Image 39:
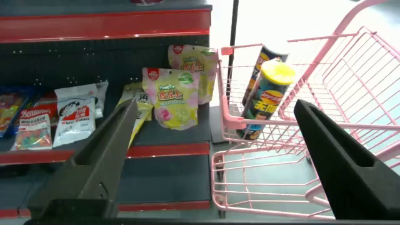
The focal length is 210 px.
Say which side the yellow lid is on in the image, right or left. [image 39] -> Right.
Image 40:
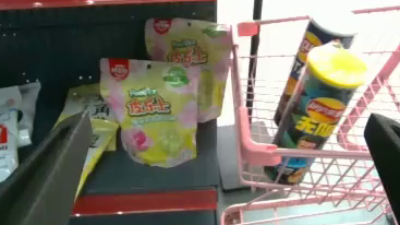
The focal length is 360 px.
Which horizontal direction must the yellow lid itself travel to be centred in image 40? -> Left.
